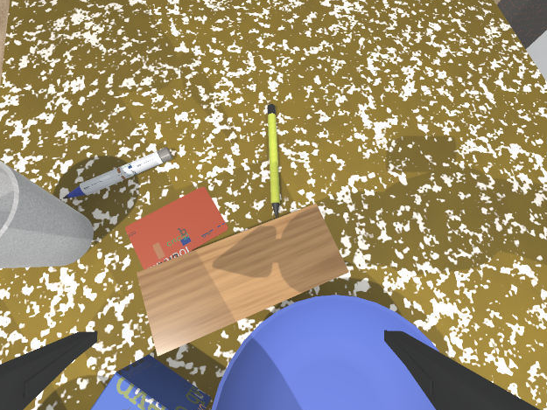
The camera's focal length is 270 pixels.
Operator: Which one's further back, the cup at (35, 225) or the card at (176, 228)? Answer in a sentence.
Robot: The card is farther.
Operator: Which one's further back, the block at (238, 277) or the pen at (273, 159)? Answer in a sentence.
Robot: The pen is farther.
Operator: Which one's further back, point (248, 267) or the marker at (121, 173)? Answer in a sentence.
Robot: The marker at (121, 173) is farther.
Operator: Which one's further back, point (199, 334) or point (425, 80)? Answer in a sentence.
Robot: Point (425, 80) is farther.
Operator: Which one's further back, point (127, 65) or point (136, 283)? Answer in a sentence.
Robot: Point (127, 65) is farther.
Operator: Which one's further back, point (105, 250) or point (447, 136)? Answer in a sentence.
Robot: Point (447, 136) is farther.
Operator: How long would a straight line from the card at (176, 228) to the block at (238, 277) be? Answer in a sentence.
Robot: It's about 10.5 centimeters.
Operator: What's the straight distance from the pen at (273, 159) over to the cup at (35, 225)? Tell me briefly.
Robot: roughly 19.8 centimeters
